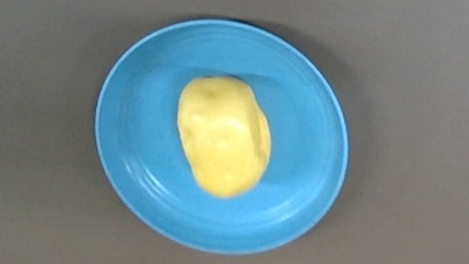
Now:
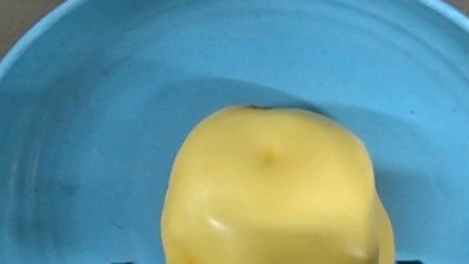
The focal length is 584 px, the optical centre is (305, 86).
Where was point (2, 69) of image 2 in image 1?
[111, 71]
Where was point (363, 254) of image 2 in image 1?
[248, 125]
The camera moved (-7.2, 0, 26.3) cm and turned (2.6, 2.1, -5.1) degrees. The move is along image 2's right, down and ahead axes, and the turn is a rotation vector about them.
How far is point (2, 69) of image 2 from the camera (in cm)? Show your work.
Match in image 1: (111, 71)
Lens distortion: small
Without the rotation = (111, 71) rotated by (-2.6, -2.1, 5.1) degrees = (88, 79)
Parallax in x = 88 - 2 = 86 px
Pixels from centre = 88 - 305 = -217 px
Depth = (focal length * move right - pixels from centre * move ahead) / parallax = (584 * (-7.2) - (-217) * 26.3) / 86 = (-4204.8 - (-5707.1)) / 86 = 1502.3 / 86 = 17.5 cm
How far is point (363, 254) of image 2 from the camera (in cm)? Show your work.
Match in image 1: (248, 125)
Lens distortion: small
Without the rotation = (248, 125) rotated by (-2.6, -2.1, 5.1) degrees = (222, 146)
Parallax in x = 222 - 363 = -141 px
Pixels from centre = 222 - 305 = -83 px
Depth = (focal length * move right - pixels from centre * move ahead) / parallax = (584 * (-7.2) - (-83) * 26.3) / (-141) = (-4204.8 - (-2182.9)) / (-141) = -2021.9 / (-141) = 14.3 cm
